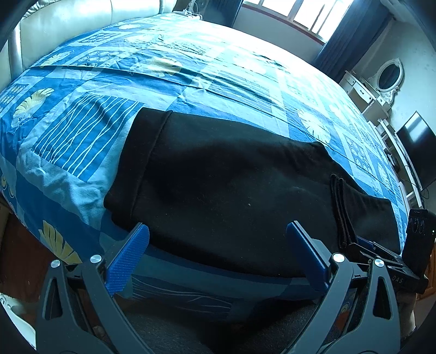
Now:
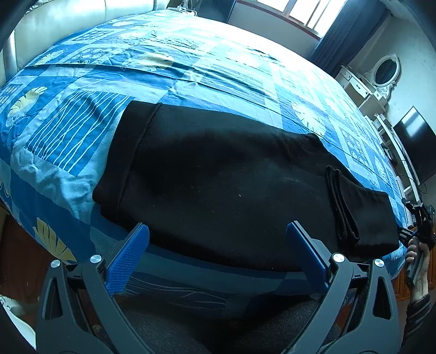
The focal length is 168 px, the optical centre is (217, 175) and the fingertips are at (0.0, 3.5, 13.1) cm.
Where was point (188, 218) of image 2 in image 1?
[199, 226]
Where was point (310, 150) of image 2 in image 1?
[316, 159]
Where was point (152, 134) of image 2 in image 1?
[164, 143]
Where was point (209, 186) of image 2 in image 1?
[220, 195]
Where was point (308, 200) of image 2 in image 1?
[313, 208]
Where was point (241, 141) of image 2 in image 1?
[250, 150]
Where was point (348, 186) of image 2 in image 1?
[352, 194]
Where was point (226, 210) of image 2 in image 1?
[236, 219]
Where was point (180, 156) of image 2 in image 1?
[192, 166]
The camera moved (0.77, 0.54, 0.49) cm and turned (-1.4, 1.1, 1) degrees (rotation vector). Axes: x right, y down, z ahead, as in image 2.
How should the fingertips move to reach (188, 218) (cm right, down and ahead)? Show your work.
In image 1: (199, 226)
Lens distortion: small
With the camera's turn undone = (199, 226) rotated by (1.4, -1.1, -1) degrees = (197, 222)
Shift in x = 197 - 188 = 9 px, too small to triangulate
Depth ~ 13.8 cm
Right of the camera = (x - centre x) * depth / focal length = (188 - 217) * 13.8 / 168 = -2.4 cm
Down from the camera = (y - centre y) * depth / focal length = (218 - 175) * 13.8 / 168 = 3.5 cm
From the fingertips = (right, down, depth) - fingertips = (-2.4, 3.5, 13.8) - (0.0, 3.5, 13.1) = (-2.4, 0.0, 0.7) cm
Between the fingers? maybe
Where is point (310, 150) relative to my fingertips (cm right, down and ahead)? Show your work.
In image 1: (316, 159)
Lens distortion: too large to triangulate
Depth ~ 25.9 cm
Right of the camera ~ 16.1 cm
Down from the camera ~ -4.4 cm
From the fingertips = (right, down, depth) - fingertips = (16.1, -4.4, 25.9) - (0.0, 3.5, 13.1) = (16.1, -7.9, 12.8) cm
Between the fingers? no
